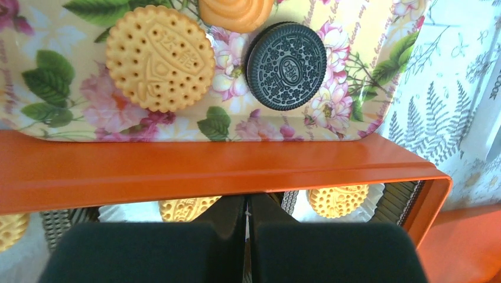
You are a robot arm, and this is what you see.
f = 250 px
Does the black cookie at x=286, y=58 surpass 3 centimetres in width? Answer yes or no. yes
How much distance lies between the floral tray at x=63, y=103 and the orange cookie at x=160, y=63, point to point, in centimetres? 5.2
